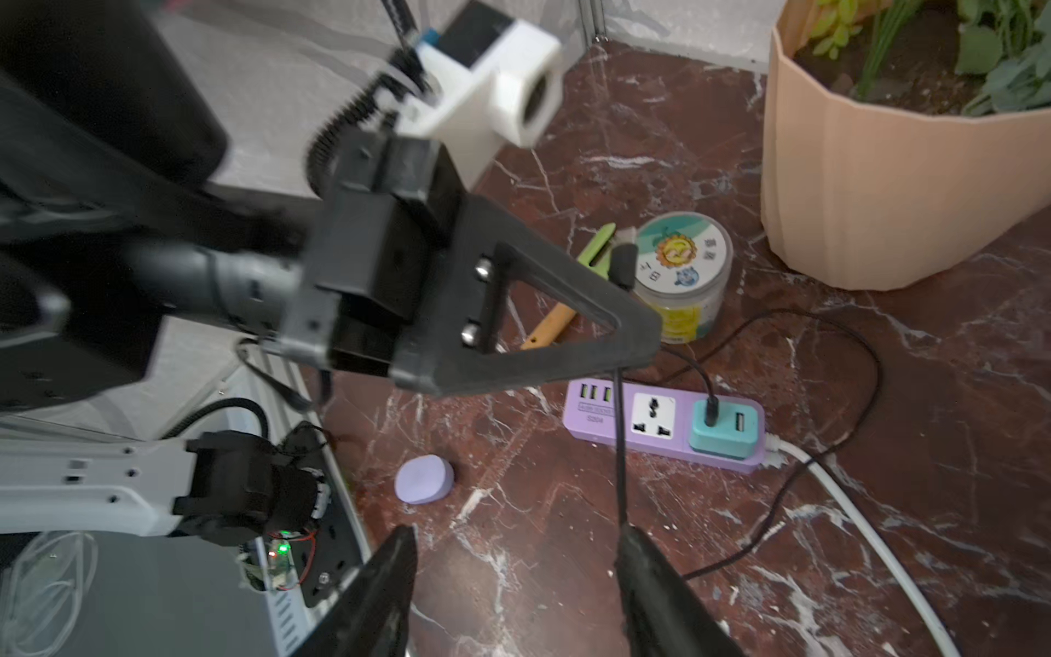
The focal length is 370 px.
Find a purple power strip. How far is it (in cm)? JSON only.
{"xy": [660, 423], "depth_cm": 31.5}
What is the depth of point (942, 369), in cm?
28.6
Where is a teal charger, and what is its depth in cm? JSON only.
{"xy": [723, 427], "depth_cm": 25.5}
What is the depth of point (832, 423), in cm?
29.7
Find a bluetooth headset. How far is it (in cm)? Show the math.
Pixel: (425, 479)
Endpoints: (394, 488), (453, 471)
Apparent size = sqrt((453 - 394)**2 + (488 - 471)**2) = 61 px
True size ~ 6.5 cm
Distance = focal length * true size / apparent size = 370 * 6.5 / 61 = 39.4 cm
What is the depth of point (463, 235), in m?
0.123
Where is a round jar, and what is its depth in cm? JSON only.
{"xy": [682, 267], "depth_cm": 30.5}
